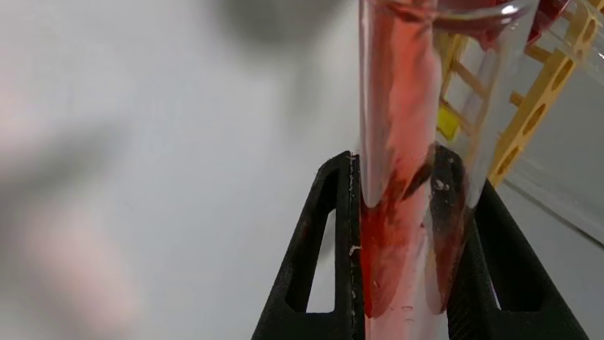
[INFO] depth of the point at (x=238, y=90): 214 millimeters
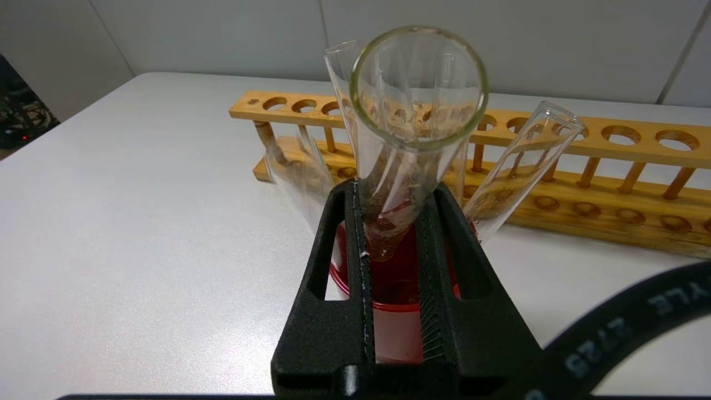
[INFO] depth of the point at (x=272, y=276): 297 millimeters
